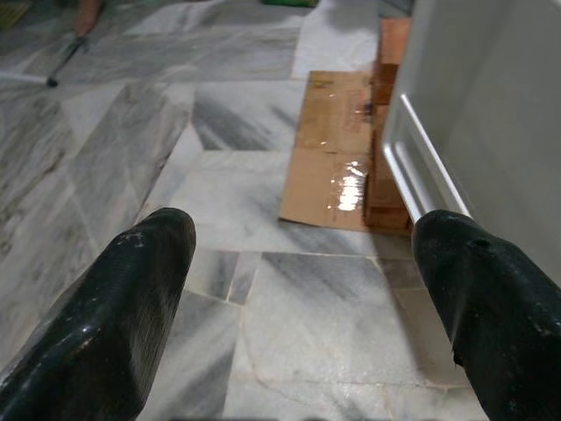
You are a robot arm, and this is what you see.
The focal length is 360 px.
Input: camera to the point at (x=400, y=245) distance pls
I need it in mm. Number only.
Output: 850
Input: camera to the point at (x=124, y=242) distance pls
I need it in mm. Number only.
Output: 72
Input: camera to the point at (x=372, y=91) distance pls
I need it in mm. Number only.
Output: 1129
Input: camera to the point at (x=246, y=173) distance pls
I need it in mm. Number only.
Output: 1005
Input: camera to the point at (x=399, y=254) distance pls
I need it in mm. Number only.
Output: 837
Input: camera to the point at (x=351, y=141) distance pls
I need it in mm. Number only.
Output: 1024
